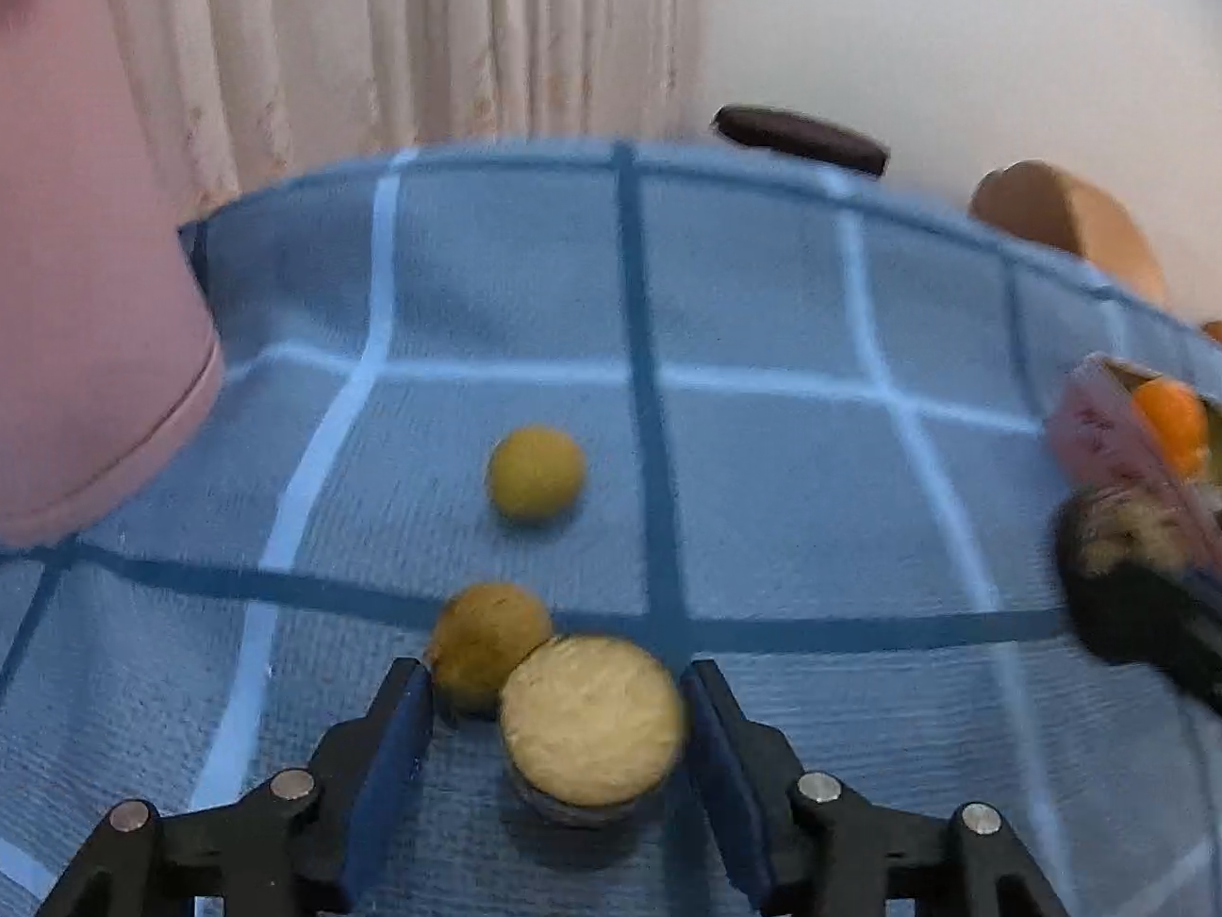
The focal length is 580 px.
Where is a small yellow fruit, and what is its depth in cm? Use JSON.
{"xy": [536, 472], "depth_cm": 15.1}
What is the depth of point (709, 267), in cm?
21.6
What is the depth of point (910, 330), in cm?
21.5
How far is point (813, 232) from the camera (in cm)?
21.7
